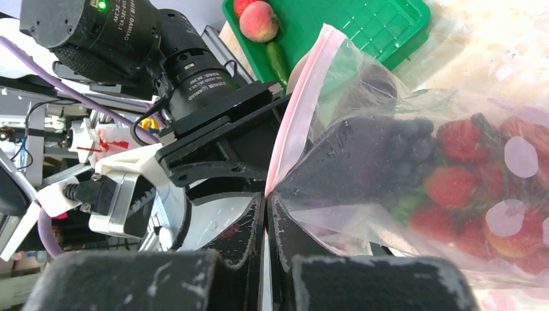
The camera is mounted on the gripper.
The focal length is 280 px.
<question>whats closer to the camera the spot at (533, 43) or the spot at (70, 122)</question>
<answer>The spot at (533, 43).</answer>
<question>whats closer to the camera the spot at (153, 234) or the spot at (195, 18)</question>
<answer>The spot at (195, 18).</answer>
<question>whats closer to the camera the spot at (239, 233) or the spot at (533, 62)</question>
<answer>The spot at (239, 233).</answer>
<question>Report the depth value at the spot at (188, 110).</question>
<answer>0.196 meters.</answer>
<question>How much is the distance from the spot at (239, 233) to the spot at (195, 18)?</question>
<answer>0.751 meters.</answer>
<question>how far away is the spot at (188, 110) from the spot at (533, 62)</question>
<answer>0.359 meters.</answer>
